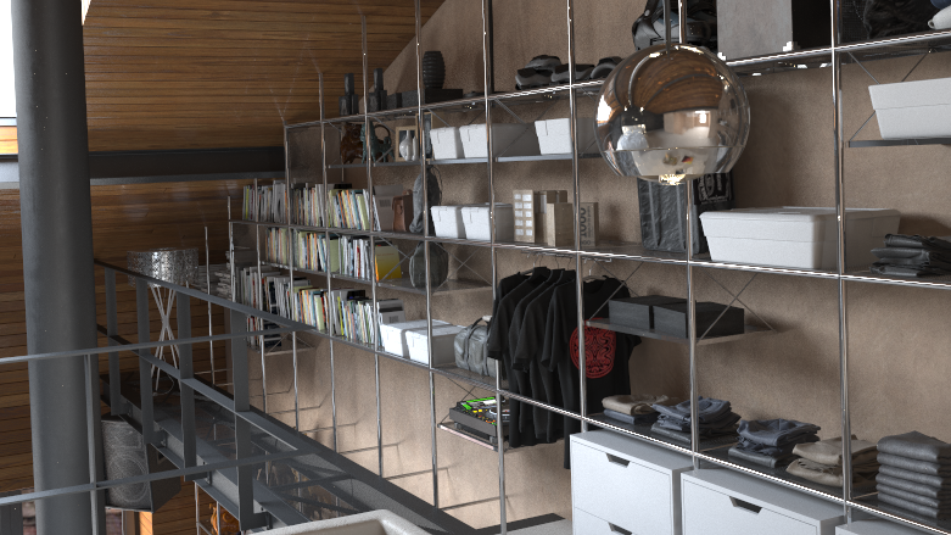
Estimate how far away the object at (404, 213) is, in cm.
522.2
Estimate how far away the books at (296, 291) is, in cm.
655.6
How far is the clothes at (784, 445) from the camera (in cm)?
316.4
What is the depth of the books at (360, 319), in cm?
568.3
